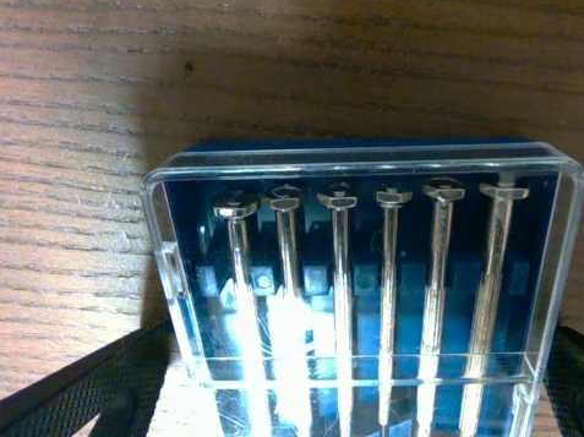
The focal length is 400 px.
Side of the blue drill-bit case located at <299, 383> with respect to the end effector: left or right?
Answer: Left.
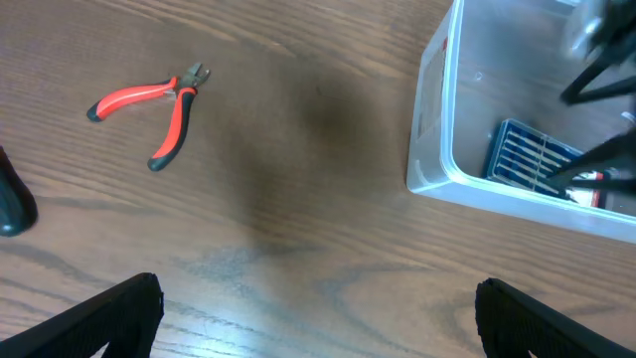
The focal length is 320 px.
Side of the red pliers with respect to the end effector: left or right?
Answer: Left.
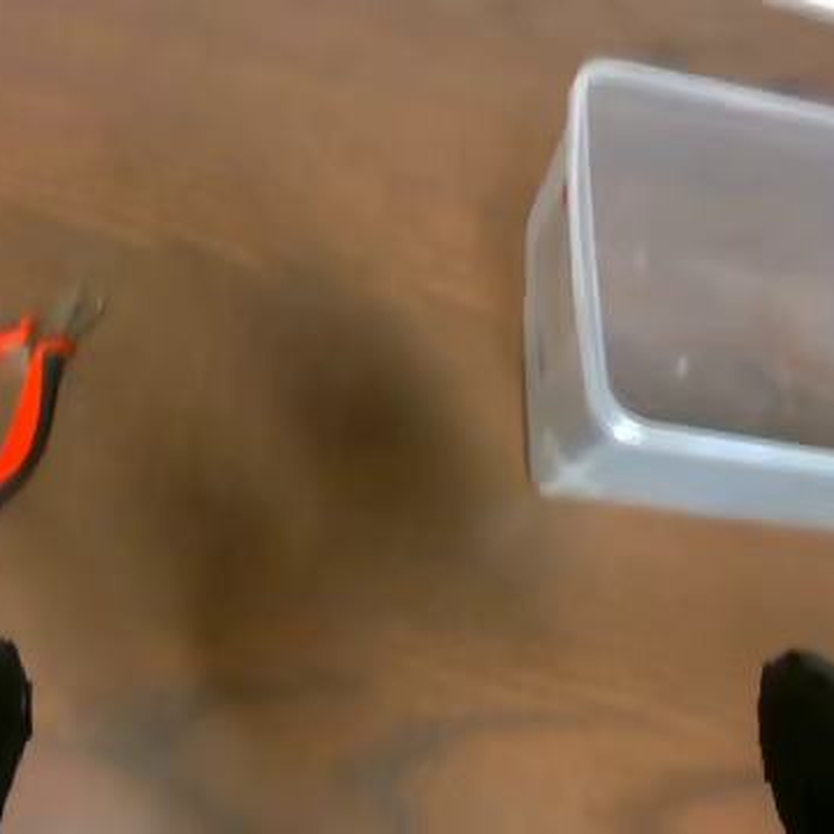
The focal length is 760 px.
Side of the container located at <832, 279> with respect to the end effector: left or right?
Answer: Right.
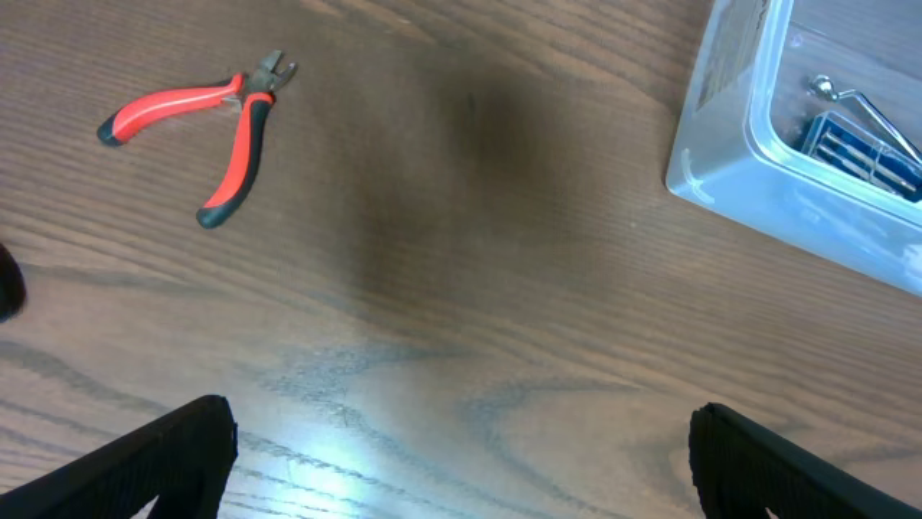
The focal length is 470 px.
Side of the red pliers with respect to the end effector: left or right?
Answer: Left.
